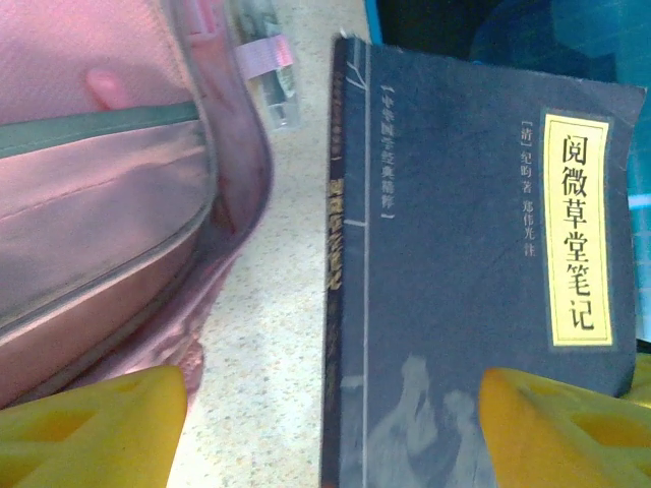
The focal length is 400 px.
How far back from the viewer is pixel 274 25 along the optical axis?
34.7cm

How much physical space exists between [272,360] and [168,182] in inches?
7.96

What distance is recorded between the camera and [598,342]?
0.164 metres

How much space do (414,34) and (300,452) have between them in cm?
61.0

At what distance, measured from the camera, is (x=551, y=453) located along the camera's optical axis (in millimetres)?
64

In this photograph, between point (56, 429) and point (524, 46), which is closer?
point (56, 429)

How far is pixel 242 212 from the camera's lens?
0.738 feet

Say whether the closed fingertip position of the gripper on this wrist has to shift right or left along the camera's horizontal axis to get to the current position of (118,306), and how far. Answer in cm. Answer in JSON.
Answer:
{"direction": "left", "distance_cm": 8.3}

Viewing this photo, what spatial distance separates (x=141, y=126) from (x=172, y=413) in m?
0.124

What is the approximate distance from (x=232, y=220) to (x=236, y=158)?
37mm

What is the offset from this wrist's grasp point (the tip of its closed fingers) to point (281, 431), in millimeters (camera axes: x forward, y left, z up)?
(237, 38, -124)

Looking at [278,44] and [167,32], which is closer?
[167,32]

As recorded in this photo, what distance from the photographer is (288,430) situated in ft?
1.109

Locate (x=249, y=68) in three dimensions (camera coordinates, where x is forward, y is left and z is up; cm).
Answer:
(33.9, 6.5, 15.0)

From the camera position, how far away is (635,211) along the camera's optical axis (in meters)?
0.502

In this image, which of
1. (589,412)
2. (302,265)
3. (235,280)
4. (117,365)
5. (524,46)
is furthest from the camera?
(524,46)

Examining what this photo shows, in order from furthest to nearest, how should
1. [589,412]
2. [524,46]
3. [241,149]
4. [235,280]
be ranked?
[524,46] → [235,280] → [241,149] → [589,412]

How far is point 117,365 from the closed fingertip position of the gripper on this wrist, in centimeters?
9.7

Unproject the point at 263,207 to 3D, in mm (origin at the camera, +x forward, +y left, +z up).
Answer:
(228, 35, 20)

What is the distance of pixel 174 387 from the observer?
0.089m

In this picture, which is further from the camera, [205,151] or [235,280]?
[235,280]

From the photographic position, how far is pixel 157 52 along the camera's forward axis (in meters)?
0.178

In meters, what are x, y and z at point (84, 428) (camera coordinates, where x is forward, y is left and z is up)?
(0.065, 0.040, -0.031)

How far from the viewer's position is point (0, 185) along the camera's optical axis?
0.128m

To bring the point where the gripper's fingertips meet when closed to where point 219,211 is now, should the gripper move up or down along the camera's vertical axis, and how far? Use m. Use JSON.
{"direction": "up", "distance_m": 0.051}

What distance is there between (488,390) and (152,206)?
141mm

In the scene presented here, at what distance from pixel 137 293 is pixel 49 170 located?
0.056m
